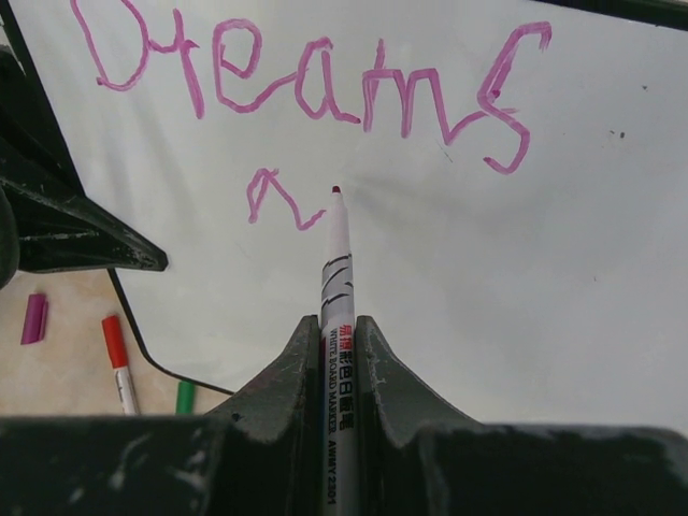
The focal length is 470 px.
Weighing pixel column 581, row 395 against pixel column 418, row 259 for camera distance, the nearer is pixel column 418, row 259.
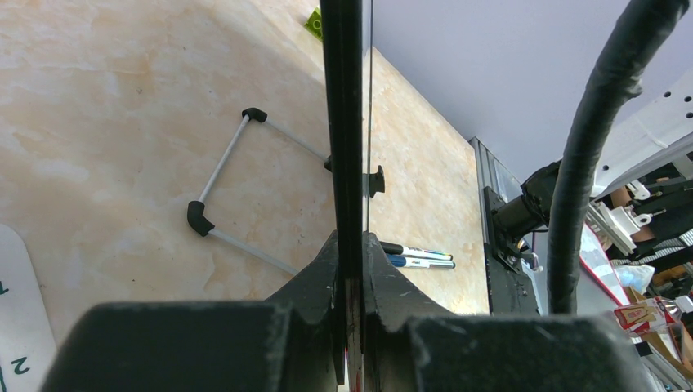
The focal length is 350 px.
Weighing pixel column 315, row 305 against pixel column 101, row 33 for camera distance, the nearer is pixel column 315, row 305.
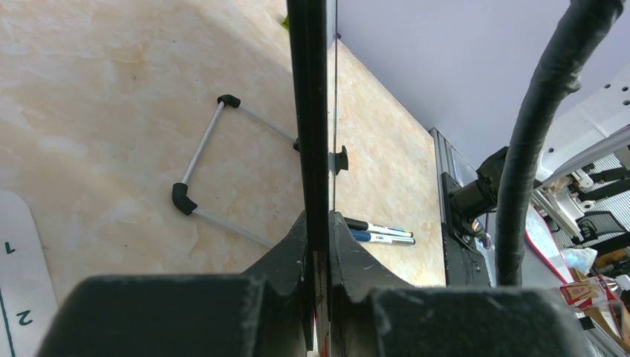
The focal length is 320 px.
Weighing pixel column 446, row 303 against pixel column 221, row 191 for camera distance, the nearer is pixel column 446, row 303.
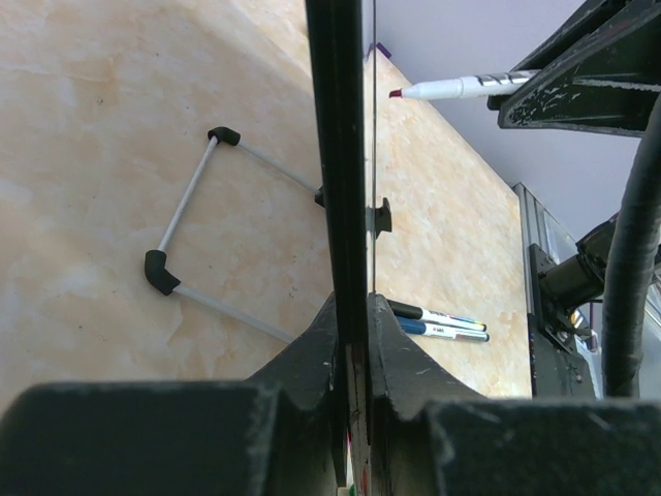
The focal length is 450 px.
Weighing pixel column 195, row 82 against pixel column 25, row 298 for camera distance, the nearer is pixel column 25, row 298.
